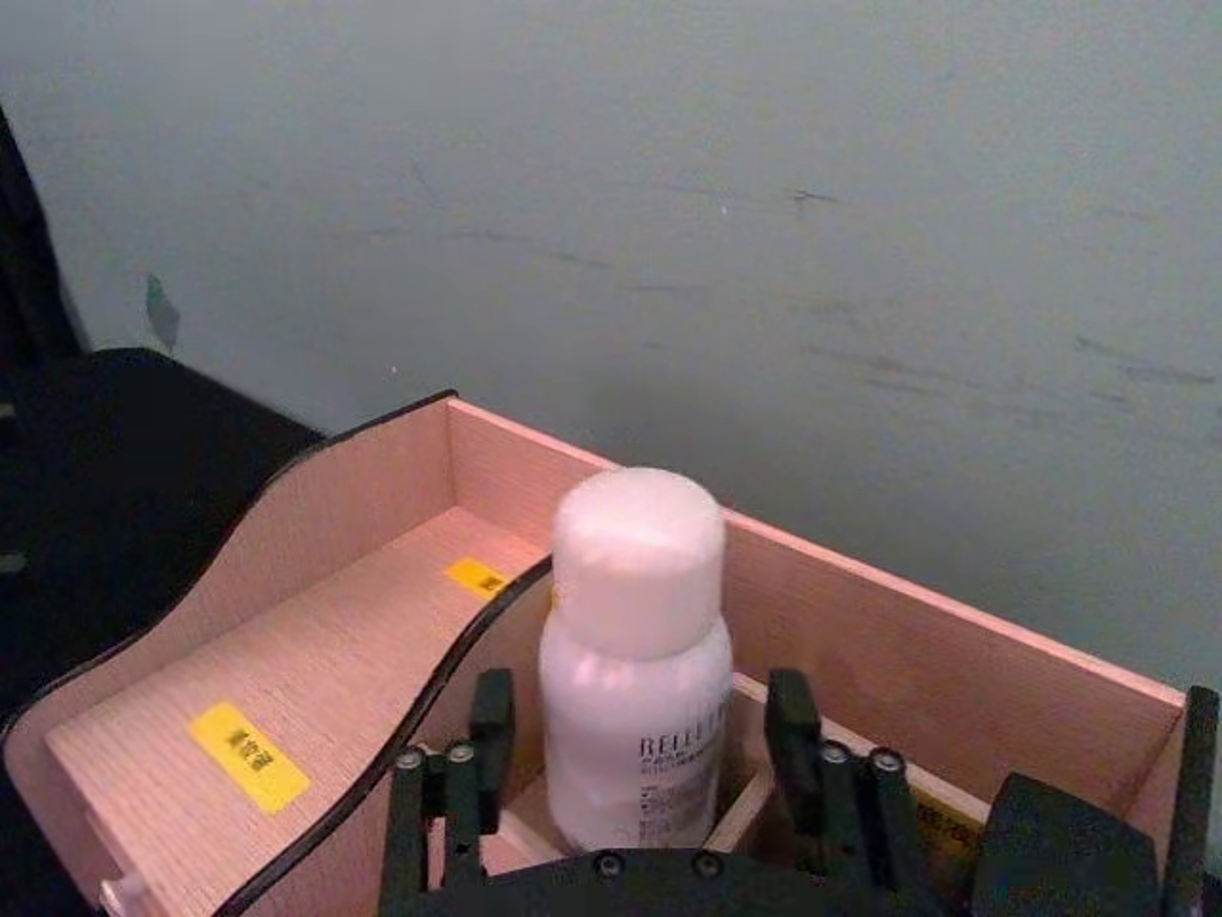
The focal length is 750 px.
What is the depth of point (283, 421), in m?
0.606
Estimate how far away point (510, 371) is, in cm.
43.0
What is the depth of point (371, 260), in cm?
47.0
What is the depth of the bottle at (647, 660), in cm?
16.7
